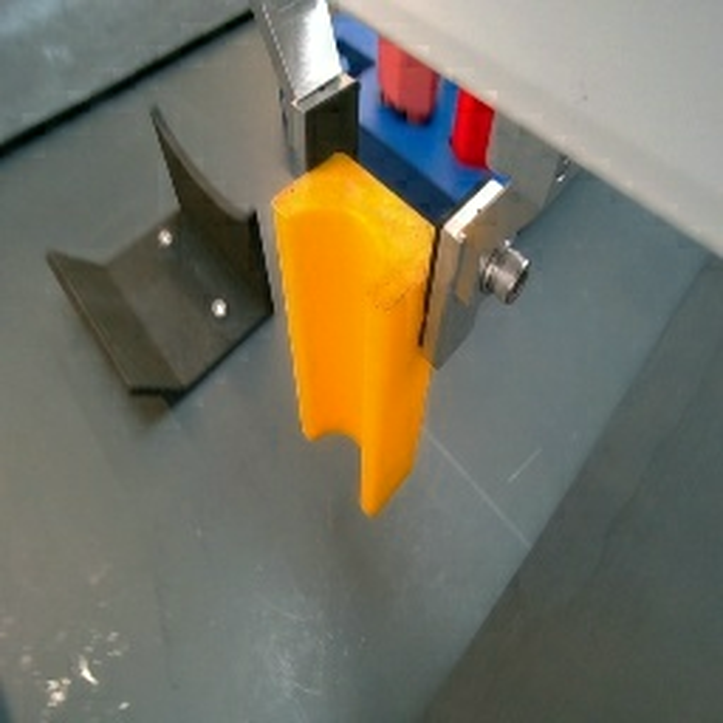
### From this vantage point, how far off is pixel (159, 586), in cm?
24.7 cm

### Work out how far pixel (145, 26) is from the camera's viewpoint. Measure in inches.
18.0 in

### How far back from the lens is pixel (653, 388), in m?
0.279 m

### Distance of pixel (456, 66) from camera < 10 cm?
yes

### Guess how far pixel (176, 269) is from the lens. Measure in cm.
33.9 cm

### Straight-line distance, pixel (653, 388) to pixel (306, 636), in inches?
9.5 in

